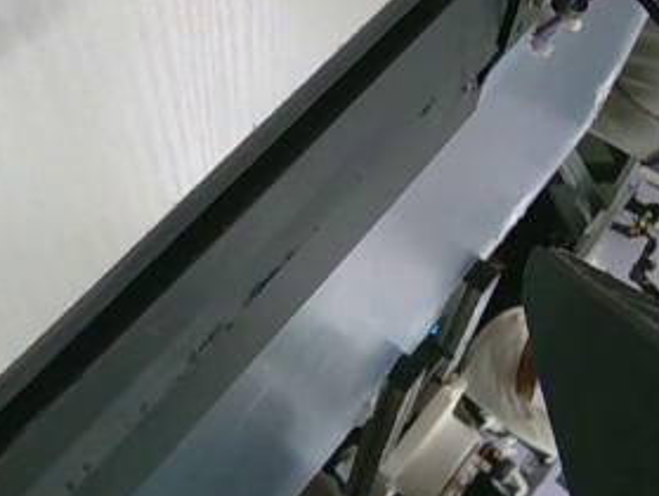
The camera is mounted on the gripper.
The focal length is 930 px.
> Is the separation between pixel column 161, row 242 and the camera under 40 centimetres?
yes
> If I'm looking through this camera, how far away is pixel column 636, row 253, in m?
3.300 metres
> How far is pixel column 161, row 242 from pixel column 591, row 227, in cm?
303.8 centimetres
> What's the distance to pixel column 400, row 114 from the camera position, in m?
0.397 metres
